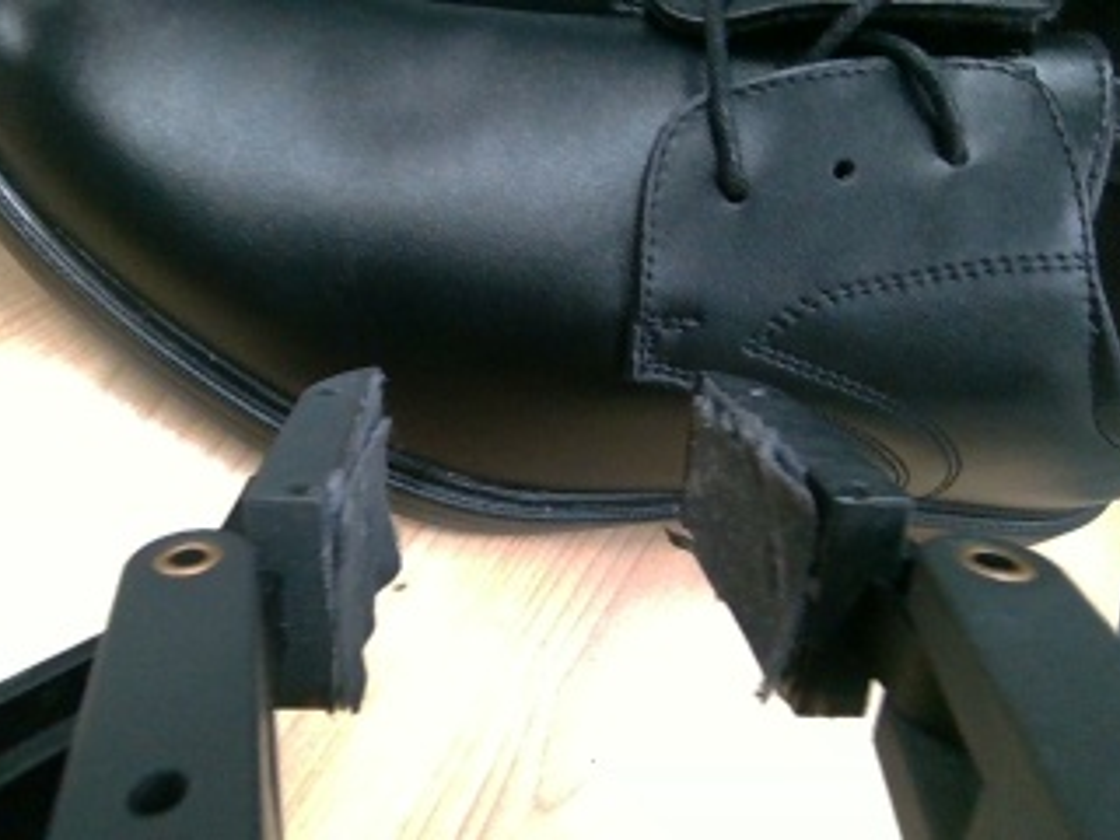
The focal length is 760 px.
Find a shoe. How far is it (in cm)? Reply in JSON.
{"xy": [439, 190], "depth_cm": 13.2}
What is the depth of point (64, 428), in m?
0.15
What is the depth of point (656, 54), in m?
0.13
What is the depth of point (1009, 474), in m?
0.15
